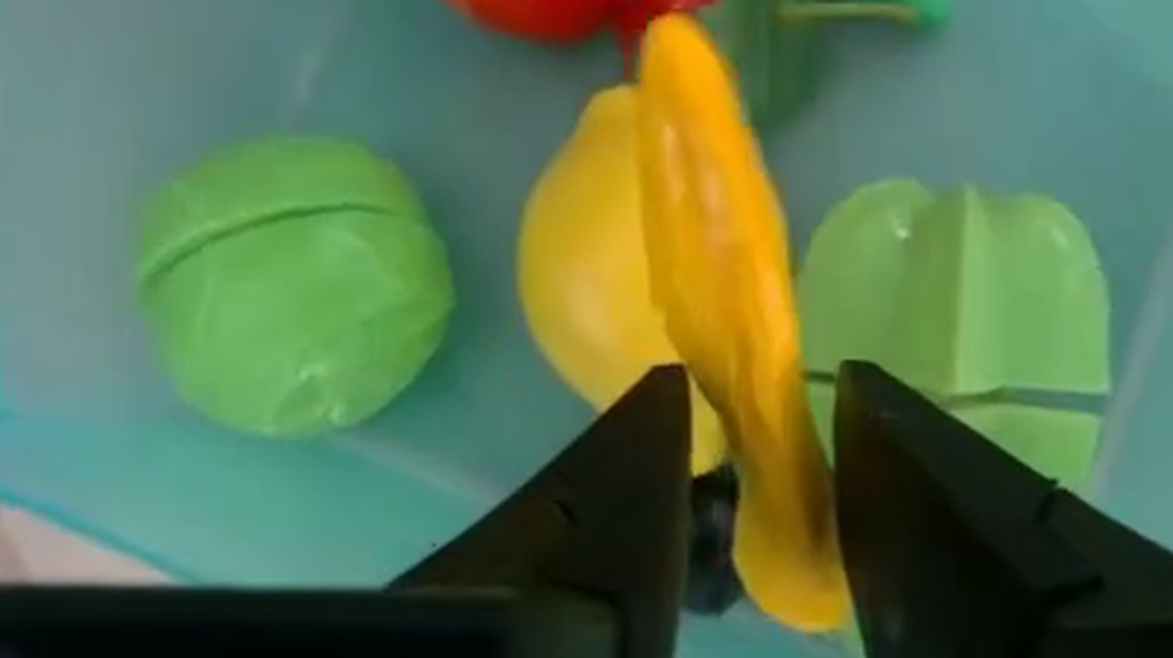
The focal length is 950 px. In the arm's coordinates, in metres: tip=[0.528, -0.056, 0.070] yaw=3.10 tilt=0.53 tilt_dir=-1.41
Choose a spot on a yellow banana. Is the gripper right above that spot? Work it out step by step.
Yellow banana: at (723, 314)
Where the gripper would land: (766, 405)
Offset right in the image ≈ -0.003 m
Offset up in the image ≈ 0.010 m
Image right, in the arm's axes = (cos(yaw), sin(yaw)) = (cos(3.10), sin(3.10)) = (-0.999, 0.042)
Image up, in the arm's axes = (-sin(yaw), cos(yaw)) = (-0.042, -0.999)
Move = offset right × image right + offset up × image up = -0.003 × (-0.999, 0.042) + 0.010 × (-0.042, -0.999) = (0.003, -0.010) m
Goal = tip + move = (0.528, -0.056) + (0.003, -0.010) = (0.531, -0.066) m
Length of the move = √(0.003² + (-0.010)²) = 0.010 m
Lined up (within 0.02 m)? 0.010 < 0.02, so yes
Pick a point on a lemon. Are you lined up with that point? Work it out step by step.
Lemon: at (577, 276)
Where the gripper would land: (766, 405)
Offset right in the image ≈ -0.029 m
Offset up in the image ≈ 0.020 m
Image right, in the arm's axes = (cos(yaw), sin(yaw)) = (cos(3.10), sin(3.10)) = (-0.999, 0.042)
Image up, in the arm's axes = (-sin(yaw), cos(yaw)) = (-0.042, -0.999)
Move = offset right × image right + offset up × image up = -0.029 × (-0.999, 0.042) + 0.020 × (-0.042, -0.999) = (0.028, -0.021) m
Goal = tip + move = (0.528, -0.056) + (0.028, -0.021) = (0.556, -0.077) m
Length of the move = √(0.028² + (-0.021)²) = 0.035 m
Lined up (within 0.02 m)? 0.035 ≥ 0.02, so no
